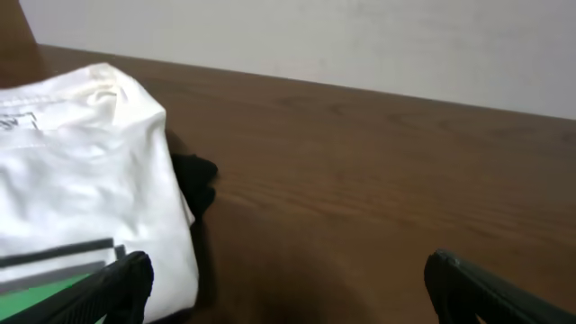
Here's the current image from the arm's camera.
From the tips of the fingers, how far is it to the cloth at (93, 203)?
Answer: The straight-line distance between the gripper tips and the cloth at (93, 203) is 6.2 inches.
